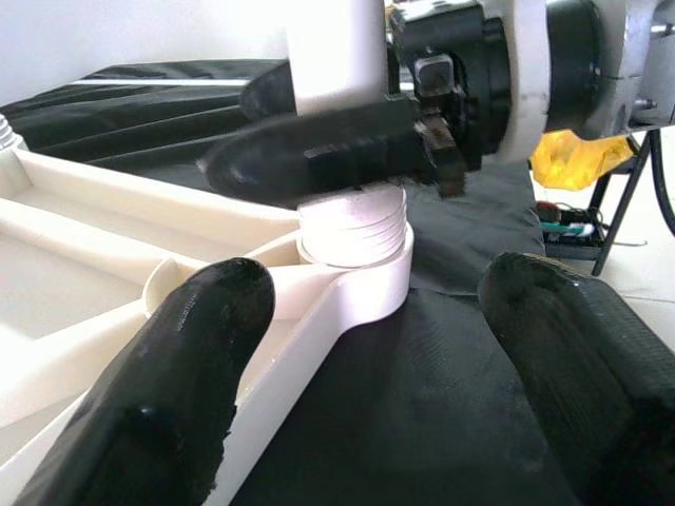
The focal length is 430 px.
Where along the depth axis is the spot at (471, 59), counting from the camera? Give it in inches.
I'd say 5.0 inches.
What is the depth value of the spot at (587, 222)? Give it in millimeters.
The spot at (587, 222) sits about 909 millimeters away.
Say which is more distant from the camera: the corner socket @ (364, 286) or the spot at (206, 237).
My answer is the spot at (206, 237).
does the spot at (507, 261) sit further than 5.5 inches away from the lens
No
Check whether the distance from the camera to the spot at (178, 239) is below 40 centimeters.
Yes
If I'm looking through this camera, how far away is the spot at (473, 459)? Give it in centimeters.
Around 14.6 centimeters.
